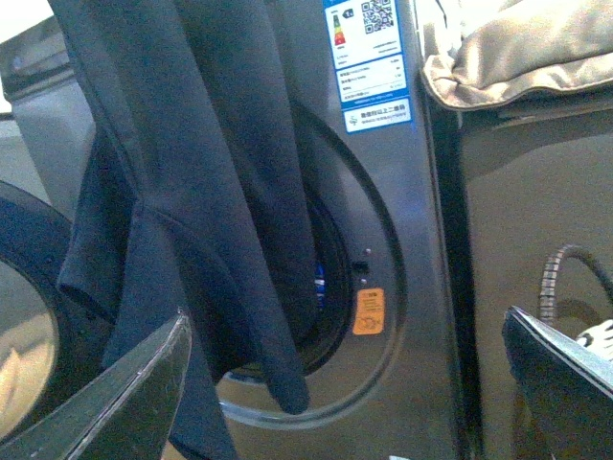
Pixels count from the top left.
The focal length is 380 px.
Prompt: If you pull the hanging clothes at (192, 192) toward the centre of the photo, on which side of it are you, right or left?
Response: right

Prompt: Which direction of camera yaw, left or right, would take the hanging clothes at (192, 192) farther from the middle of the image?
Response: right

